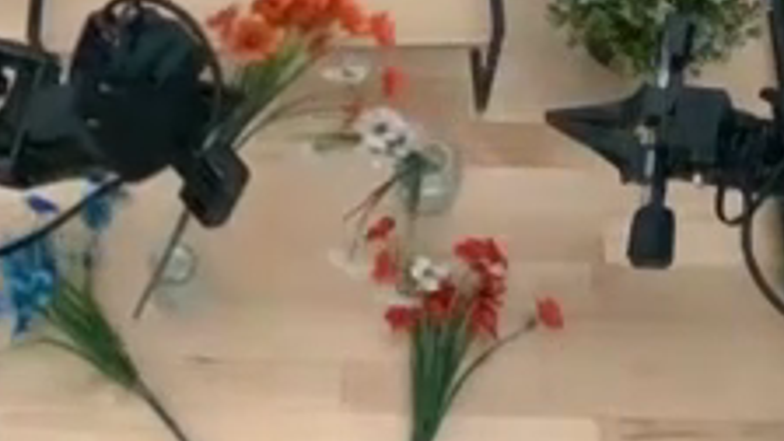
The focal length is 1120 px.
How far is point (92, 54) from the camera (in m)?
0.817
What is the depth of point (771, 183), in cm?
80.3
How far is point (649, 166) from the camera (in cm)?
82.3
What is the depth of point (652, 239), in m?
0.788
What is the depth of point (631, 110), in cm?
82.3
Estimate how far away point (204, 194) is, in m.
0.755
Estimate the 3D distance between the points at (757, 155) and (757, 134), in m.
0.015
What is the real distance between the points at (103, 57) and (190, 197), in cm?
12.7
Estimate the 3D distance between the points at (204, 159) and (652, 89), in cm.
33.4
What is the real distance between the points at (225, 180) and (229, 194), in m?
0.010
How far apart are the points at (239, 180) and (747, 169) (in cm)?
36.1
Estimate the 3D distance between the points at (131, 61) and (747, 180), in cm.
44.7
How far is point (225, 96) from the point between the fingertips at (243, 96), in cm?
2.9
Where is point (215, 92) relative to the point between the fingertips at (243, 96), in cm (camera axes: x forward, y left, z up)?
-2.5, 1.9, 0.3
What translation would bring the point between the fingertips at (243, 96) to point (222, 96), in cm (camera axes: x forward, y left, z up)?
-3.1, 1.3, 0.0
